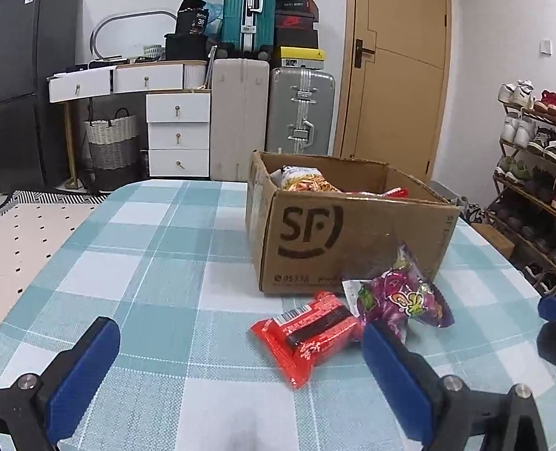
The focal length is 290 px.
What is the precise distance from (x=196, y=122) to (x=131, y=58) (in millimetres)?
852

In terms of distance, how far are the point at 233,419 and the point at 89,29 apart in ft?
9.804

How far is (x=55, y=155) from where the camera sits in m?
1.809

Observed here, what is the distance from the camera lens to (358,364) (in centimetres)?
25.8

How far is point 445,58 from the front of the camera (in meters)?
2.540

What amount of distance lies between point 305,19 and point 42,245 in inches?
97.15

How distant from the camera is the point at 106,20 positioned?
1.770m

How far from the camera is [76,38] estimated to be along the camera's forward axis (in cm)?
176.8

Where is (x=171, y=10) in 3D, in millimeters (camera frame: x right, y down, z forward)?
(-838, -1871, 1866)

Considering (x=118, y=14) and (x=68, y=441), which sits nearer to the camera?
(x=68, y=441)

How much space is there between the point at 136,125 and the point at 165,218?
6.104 ft

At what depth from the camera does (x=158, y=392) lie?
0.201 meters

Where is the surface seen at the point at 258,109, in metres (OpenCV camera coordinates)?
(-0.117, -0.772, 1.837)

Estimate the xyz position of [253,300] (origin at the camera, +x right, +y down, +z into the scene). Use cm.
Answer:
(-2.7, 8.6, 32.8)

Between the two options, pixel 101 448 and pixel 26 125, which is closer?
pixel 101 448

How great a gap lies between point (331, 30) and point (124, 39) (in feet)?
6.339

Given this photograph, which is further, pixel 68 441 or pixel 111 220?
pixel 111 220

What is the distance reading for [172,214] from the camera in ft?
1.622

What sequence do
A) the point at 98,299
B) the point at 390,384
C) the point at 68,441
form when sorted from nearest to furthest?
the point at 390,384 < the point at 68,441 < the point at 98,299

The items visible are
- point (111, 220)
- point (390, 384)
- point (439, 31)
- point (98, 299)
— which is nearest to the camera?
point (390, 384)

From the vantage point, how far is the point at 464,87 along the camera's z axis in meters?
2.461

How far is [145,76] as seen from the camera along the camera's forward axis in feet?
5.405

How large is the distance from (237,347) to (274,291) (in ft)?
0.281
